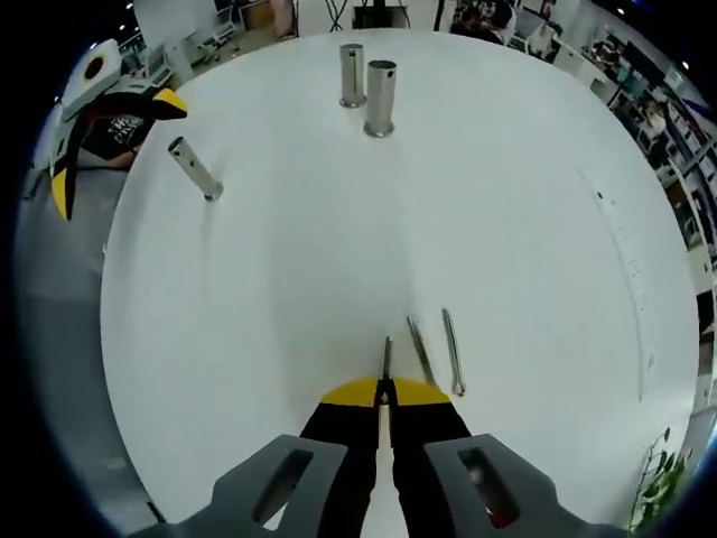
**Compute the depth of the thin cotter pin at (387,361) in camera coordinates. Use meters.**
0.124 m

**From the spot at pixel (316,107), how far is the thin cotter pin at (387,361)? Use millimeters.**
228 mm

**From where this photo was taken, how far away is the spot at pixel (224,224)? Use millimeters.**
145 mm

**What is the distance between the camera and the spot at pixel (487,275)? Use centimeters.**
13.9 cm

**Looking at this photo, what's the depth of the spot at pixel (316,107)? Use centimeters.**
18.4 cm

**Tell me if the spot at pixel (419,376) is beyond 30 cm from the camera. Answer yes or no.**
No

